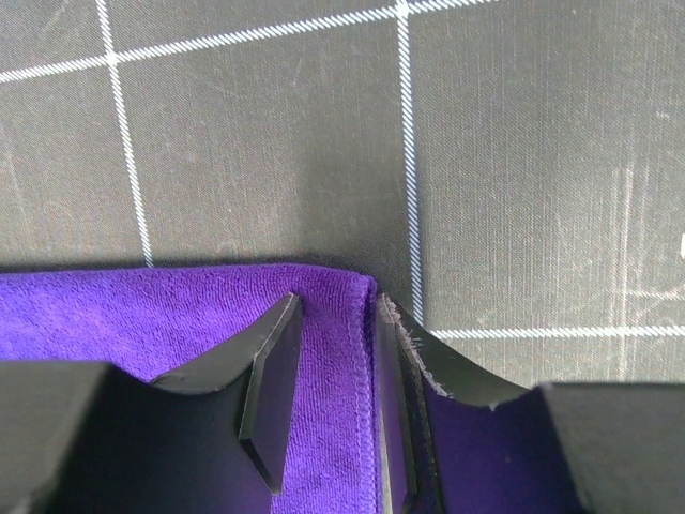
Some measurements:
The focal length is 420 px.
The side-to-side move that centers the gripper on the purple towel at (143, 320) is 0.075 m to the left.
